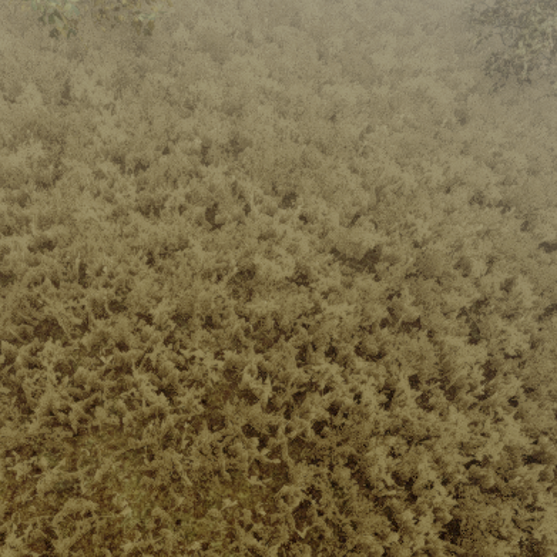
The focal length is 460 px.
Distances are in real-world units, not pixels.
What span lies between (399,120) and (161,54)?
5301 millimetres

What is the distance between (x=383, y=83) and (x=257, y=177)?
16.7 feet

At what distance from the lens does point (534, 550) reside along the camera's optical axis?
613 centimetres

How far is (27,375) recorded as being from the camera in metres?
5.41

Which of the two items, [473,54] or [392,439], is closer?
[392,439]

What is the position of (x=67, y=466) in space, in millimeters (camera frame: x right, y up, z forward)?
(-2525, -2249, 5036)

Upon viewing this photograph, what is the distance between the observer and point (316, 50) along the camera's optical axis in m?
12.0

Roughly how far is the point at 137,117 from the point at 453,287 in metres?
6.39

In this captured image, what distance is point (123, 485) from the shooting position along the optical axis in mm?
5091

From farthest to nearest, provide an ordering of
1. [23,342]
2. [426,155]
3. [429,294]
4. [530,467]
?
[426,155], [429,294], [530,467], [23,342]

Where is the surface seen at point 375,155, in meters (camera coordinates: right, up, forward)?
(1.96, 2.45, 10.01)

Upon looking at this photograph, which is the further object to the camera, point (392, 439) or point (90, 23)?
point (90, 23)

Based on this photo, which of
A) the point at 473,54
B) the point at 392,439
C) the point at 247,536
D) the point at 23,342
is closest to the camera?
the point at 247,536

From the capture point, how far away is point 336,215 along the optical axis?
8.35 metres

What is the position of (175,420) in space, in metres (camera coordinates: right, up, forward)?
(-1.33, -1.85, 5.63)

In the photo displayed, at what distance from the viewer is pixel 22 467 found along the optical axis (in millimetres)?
4801

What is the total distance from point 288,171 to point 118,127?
3236mm

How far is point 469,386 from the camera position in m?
7.04

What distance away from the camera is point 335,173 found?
8.73 meters

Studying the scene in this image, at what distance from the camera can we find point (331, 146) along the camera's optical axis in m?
9.84

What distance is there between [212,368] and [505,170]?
8.52 metres

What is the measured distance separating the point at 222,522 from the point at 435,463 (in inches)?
118

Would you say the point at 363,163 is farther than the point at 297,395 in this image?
Yes
